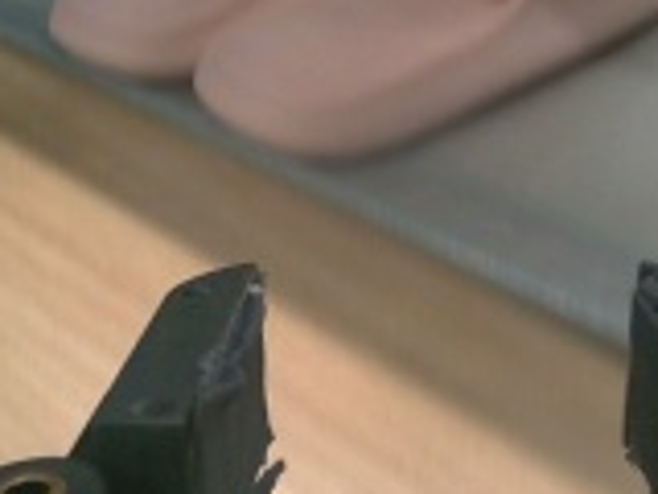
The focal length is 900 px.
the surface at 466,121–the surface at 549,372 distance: 11.8 cm
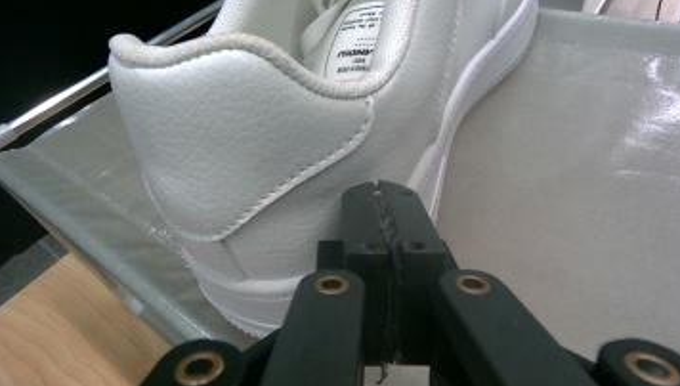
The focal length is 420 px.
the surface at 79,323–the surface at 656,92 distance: 46.6 cm
